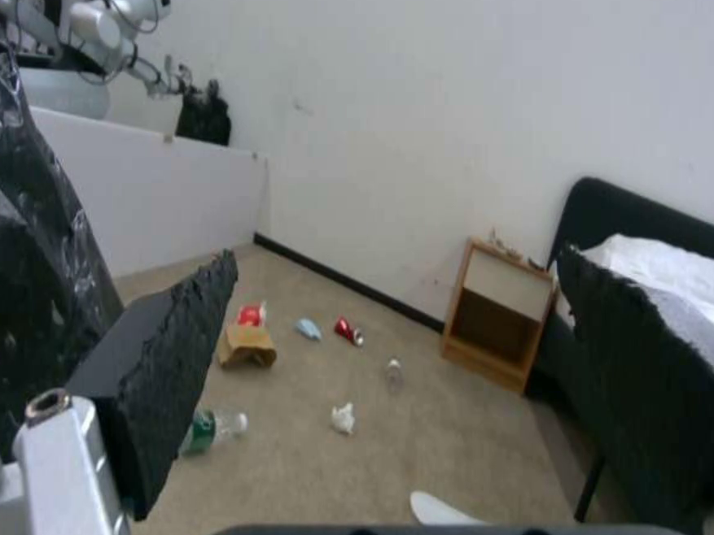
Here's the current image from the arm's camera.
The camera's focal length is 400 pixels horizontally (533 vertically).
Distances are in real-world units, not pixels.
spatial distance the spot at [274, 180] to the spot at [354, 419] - 1.43 m.
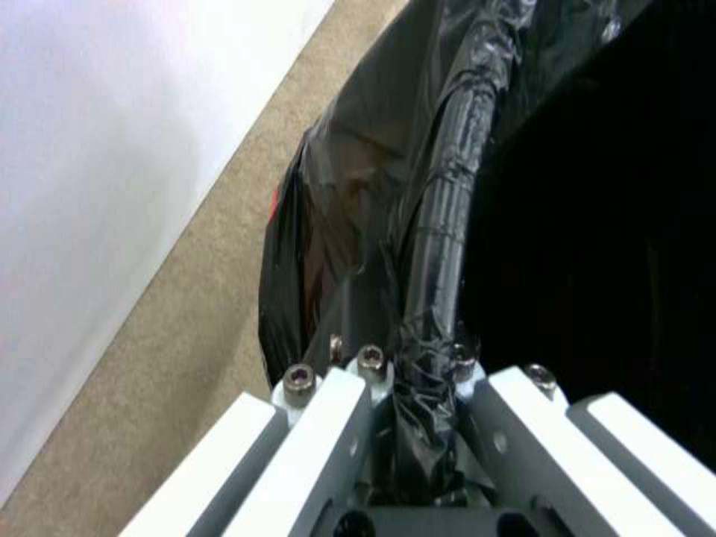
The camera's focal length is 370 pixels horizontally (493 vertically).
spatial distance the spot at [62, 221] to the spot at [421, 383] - 0.32 m.
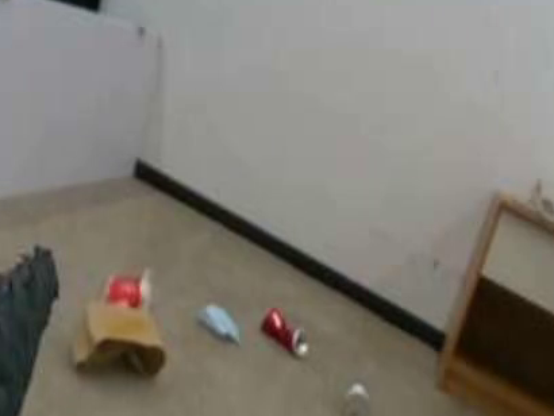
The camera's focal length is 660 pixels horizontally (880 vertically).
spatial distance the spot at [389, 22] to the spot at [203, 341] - 1.08 m.
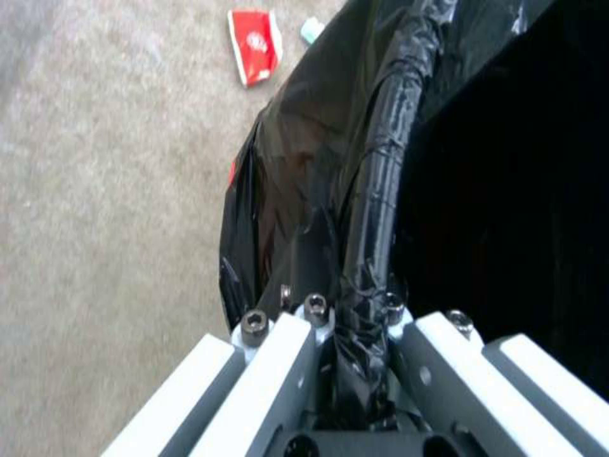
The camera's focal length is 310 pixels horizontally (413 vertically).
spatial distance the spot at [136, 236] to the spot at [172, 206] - 0.06 m.
